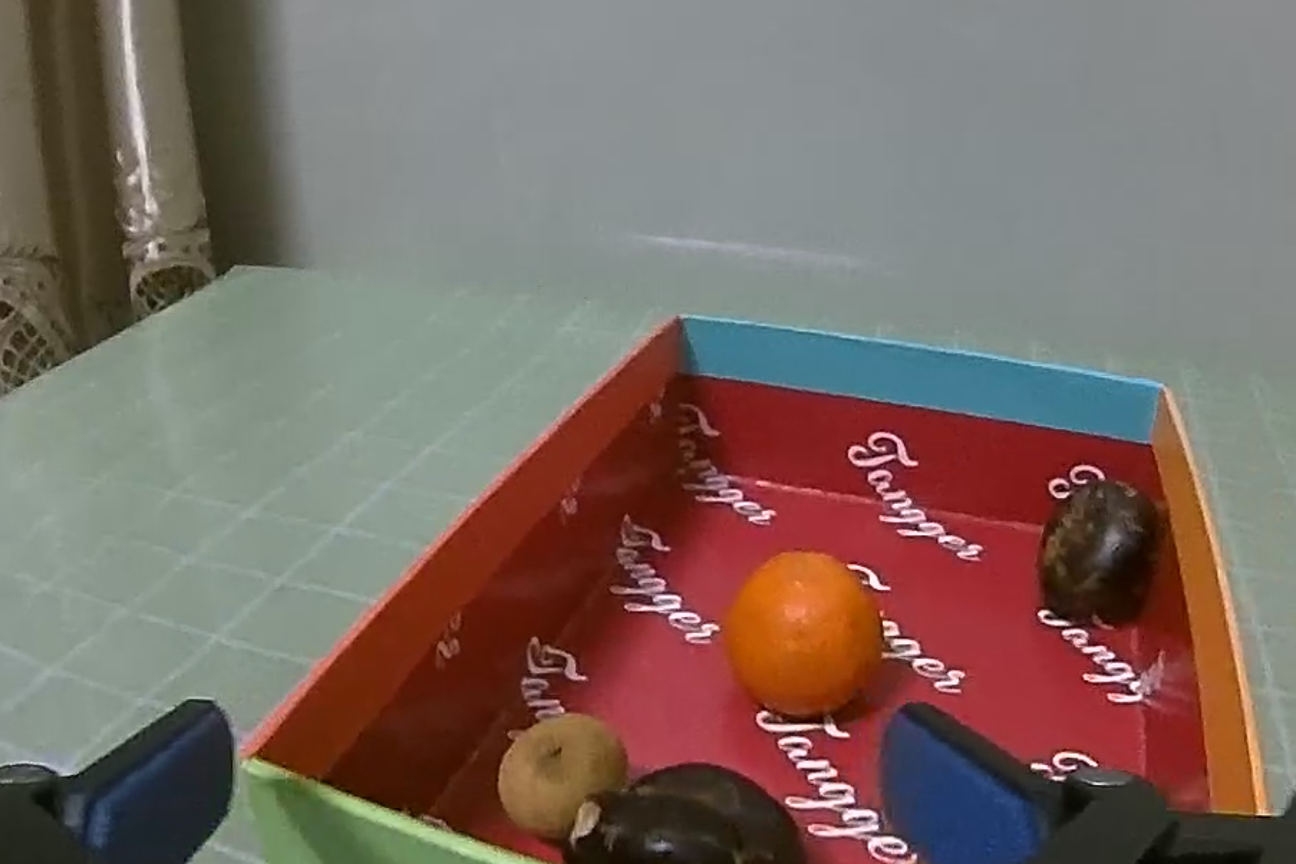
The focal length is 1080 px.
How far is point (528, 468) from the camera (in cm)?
26.5
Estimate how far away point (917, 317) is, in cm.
55.5
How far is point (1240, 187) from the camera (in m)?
0.454
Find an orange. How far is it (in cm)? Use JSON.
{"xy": [804, 640], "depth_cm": 24.3}
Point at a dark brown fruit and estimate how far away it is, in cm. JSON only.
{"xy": [1100, 543], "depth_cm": 27.0}
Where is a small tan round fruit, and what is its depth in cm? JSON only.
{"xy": [557, 764], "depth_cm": 21.0}
